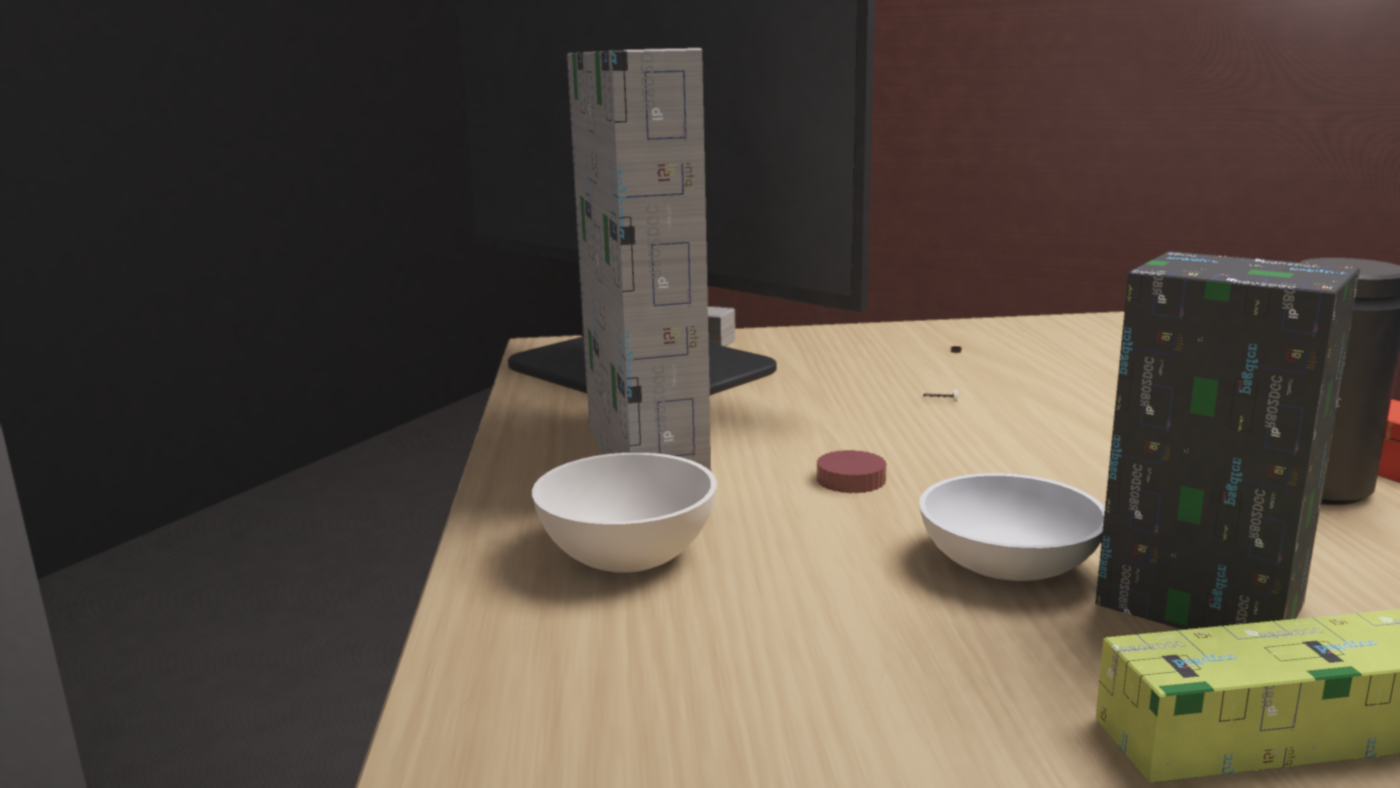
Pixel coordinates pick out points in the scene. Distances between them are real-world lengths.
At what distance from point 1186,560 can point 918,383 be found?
427mm

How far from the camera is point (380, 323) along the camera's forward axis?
3624mm

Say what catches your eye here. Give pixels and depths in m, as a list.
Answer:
- box (643, 248): 0.629 m

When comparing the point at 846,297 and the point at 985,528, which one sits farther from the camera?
the point at 846,297

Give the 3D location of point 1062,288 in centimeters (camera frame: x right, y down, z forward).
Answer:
(135.9, -39.6, 398.3)

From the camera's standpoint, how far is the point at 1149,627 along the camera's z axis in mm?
534

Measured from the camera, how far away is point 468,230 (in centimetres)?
396.0

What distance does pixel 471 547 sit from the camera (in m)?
0.64

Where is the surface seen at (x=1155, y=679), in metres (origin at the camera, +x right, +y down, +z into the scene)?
(0.180, 0.113, 0.419)

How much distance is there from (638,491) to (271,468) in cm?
293.8

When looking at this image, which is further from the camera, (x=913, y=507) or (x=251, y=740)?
(x=251, y=740)

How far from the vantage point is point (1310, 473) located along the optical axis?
48.5 cm

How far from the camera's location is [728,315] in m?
1.06

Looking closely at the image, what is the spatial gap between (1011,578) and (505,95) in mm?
709

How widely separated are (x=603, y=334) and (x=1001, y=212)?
3.56 metres

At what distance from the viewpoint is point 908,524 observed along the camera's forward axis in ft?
2.16

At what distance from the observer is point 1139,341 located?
1.666 feet

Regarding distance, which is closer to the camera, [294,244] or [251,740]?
[251,740]
